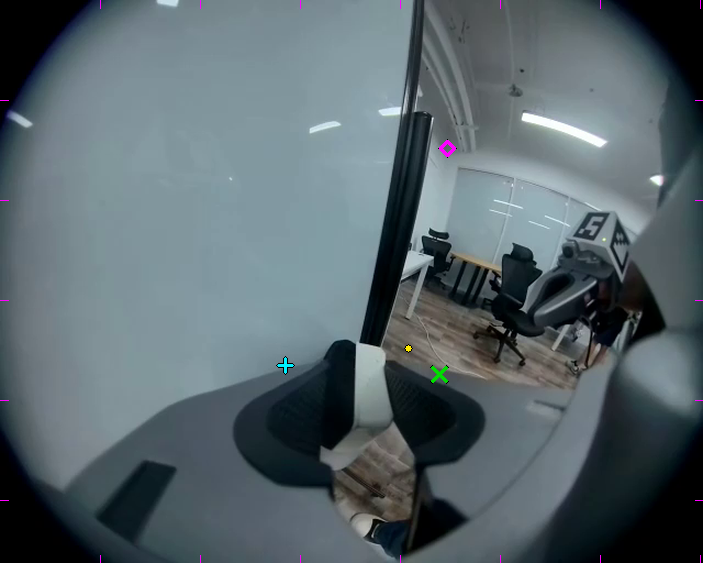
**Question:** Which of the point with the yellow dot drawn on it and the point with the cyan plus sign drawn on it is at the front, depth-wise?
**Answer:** The point with the cyan plus sign drawn on it

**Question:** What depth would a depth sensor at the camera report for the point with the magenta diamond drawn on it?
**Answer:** 2642 millimeters

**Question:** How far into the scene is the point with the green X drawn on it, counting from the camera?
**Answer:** 57 millimeters

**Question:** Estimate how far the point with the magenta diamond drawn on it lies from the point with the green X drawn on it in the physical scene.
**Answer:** 4266 millimeters

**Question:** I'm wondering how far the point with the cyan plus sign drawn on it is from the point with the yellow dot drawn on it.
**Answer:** 1589 millimeters

